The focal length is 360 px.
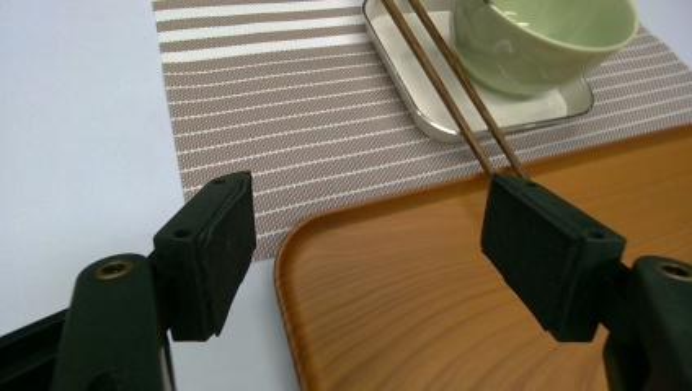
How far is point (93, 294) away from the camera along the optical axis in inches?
2.48

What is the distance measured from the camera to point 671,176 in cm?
25.4

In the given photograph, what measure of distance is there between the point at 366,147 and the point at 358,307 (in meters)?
0.10

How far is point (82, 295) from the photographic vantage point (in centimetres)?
6.3

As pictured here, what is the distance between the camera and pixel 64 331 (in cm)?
5.5

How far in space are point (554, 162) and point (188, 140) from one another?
232mm

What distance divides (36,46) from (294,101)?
168mm

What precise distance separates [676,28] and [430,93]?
1.042 ft

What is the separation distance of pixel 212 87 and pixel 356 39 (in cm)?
11.9

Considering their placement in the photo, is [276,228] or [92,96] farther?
[92,96]

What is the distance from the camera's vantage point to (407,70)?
0.870ft

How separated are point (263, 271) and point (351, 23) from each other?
0.705 feet

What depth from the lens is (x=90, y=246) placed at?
0.17 meters

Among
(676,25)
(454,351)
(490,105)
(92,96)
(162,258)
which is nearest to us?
(162,258)

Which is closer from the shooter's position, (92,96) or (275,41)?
(92,96)

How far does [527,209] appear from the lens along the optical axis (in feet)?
0.29

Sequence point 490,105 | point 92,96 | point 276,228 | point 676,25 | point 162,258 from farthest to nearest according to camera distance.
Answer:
point 676,25, point 490,105, point 92,96, point 276,228, point 162,258

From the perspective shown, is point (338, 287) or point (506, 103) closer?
point (338, 287)

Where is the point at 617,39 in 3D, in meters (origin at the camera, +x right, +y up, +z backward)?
(0.176, 0.101, -0.228)

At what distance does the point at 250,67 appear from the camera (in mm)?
245

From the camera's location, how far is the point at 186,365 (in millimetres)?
153

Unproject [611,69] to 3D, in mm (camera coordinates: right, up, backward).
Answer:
(236, 113, -312)

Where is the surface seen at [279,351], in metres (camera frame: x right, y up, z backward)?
(-0.030, -0.072, -0.163)
